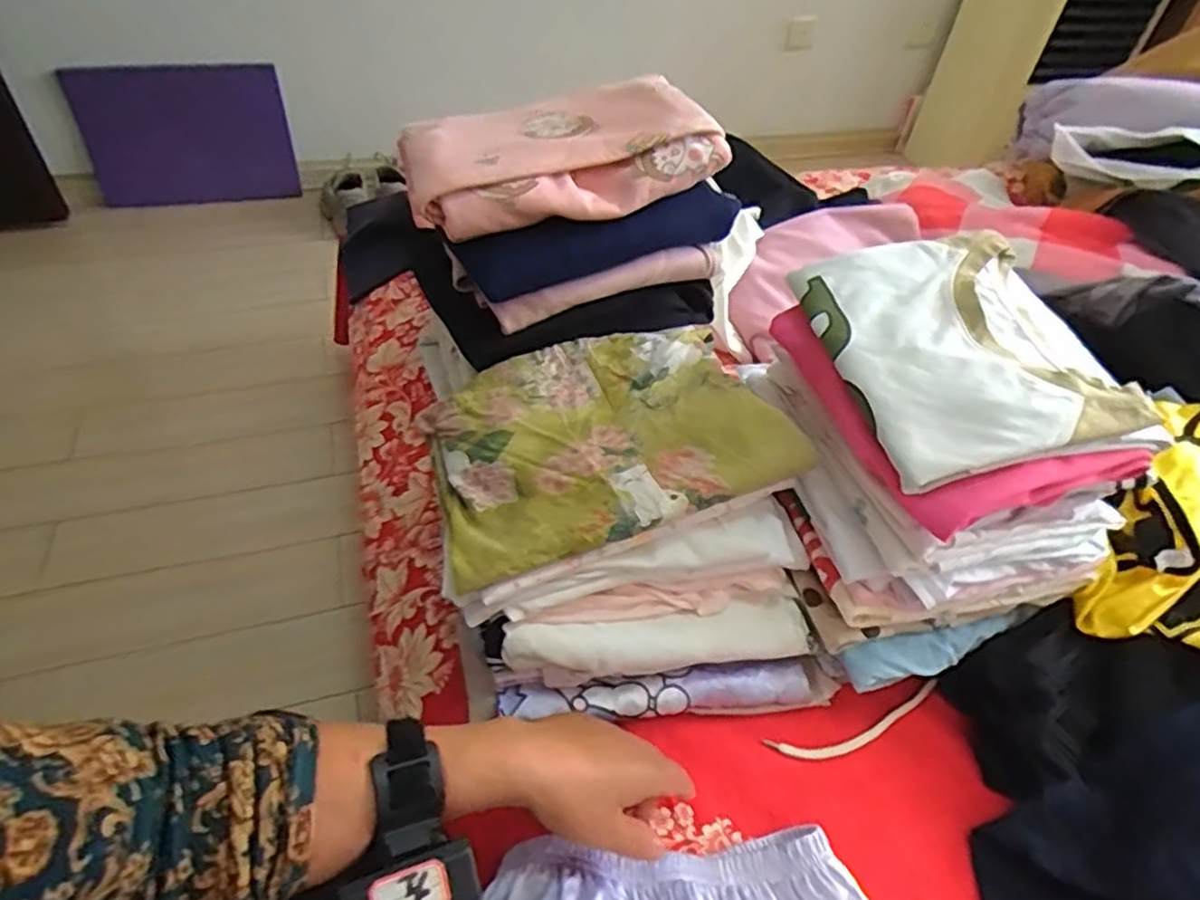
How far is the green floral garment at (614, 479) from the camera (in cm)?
54.9
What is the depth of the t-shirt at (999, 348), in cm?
50.3
